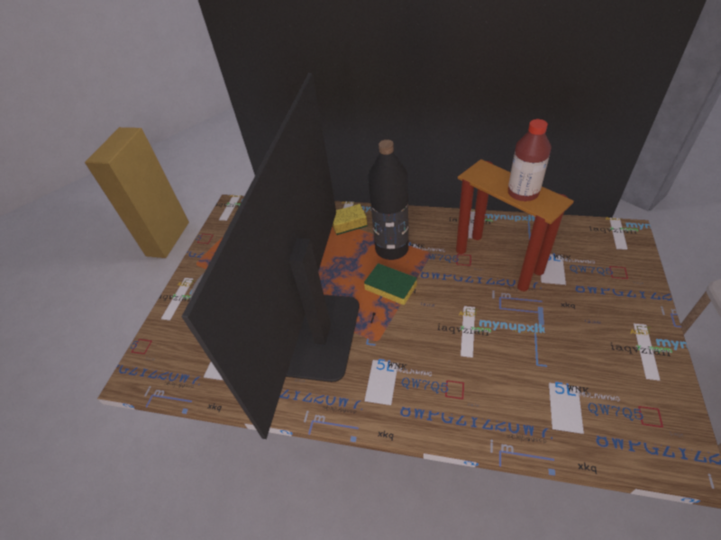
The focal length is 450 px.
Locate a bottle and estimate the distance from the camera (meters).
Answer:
(389, 203), 1.011 meters

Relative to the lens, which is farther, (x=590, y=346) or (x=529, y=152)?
(x=590, y=346)

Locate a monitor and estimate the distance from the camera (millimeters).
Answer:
(277,276), 746 millimeters

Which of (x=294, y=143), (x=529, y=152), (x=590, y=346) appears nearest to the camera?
(x=294, y=143)

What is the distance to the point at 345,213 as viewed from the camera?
1.224m

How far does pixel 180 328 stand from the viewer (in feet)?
3.498

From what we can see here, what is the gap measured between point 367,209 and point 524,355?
588 mm

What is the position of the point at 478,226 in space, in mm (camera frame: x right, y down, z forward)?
(294, -109, 1133)

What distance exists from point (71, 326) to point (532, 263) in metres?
2.071

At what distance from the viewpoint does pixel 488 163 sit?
101.1 centimetres

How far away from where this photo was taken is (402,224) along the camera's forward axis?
1.071 metres

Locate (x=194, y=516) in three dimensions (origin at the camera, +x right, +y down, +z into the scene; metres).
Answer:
(-0.555, 0.823, 1.516)

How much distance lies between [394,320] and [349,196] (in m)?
0.713

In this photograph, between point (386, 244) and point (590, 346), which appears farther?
point (386, 244)

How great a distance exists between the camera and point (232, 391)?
62.3 cm

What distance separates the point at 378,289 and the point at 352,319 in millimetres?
96

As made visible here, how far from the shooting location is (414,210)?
4.158ft

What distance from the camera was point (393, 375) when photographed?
0.936 m

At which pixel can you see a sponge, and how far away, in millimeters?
(390, 283), 1062 millimeters

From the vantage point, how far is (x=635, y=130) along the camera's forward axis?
1.238 m
